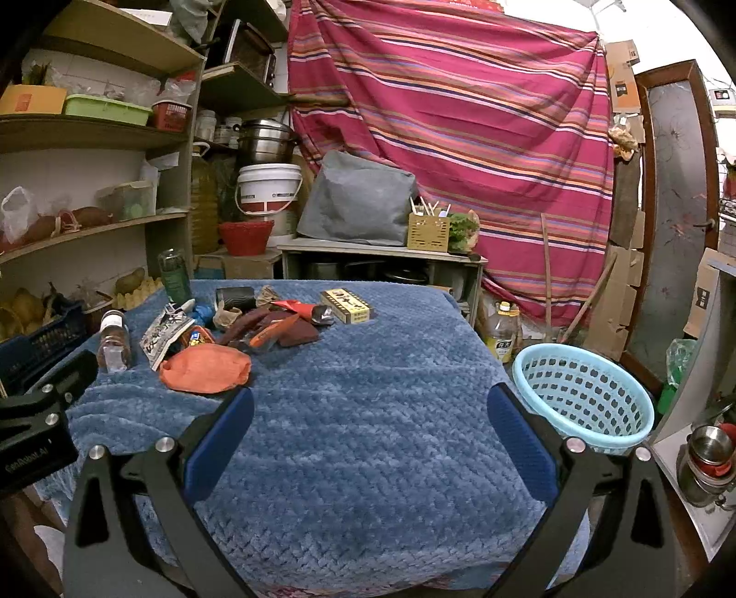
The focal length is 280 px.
1. From the camera, how far is the spot at (499, 100)?
101.3 centimeters
2. Estimate how far the spot at (561, 246) lies from the spot at (499, 100) in the physical scene.
85.8 centimeters
3. If I'm looking through this camera, how far away is the spot at (296, 507)?
16.3 centimeters
4. i need the depth for the spot at (351, 395)
30.4 centimeters
5. Let me know how far beyond the spot at (206, 135) the spot at (556, 138) sits along the viewing direction.
15.3 centimeters
6. How far is the spot at (296, 507) to the spot at (556, 138)?
175.6 centimeters
7. Identify whichever of the spot at (408, 529) and the spot at (561, 246) lies farther from the camera.
the spot at (561, 246)
